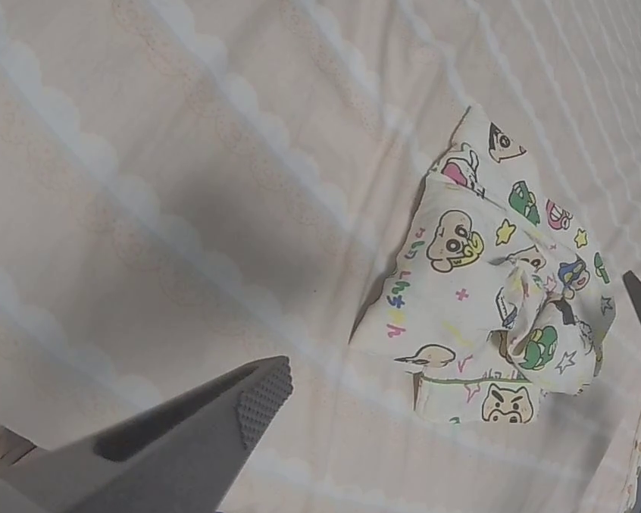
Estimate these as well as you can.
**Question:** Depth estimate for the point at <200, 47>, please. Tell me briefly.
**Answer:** Roughly 20.2 centimetres.

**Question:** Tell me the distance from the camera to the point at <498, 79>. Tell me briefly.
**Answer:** 32.0 centimetres or so.

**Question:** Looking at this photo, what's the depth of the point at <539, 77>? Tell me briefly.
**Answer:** 35.5 centimetres.

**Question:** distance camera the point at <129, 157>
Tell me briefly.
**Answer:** Depth: 19.6 centimetres.

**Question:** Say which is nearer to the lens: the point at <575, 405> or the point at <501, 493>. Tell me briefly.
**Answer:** Pretty sure it's the point at <501, 493>.

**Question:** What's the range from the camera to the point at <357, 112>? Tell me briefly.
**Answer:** Its depth is about 25.3 centimetres.

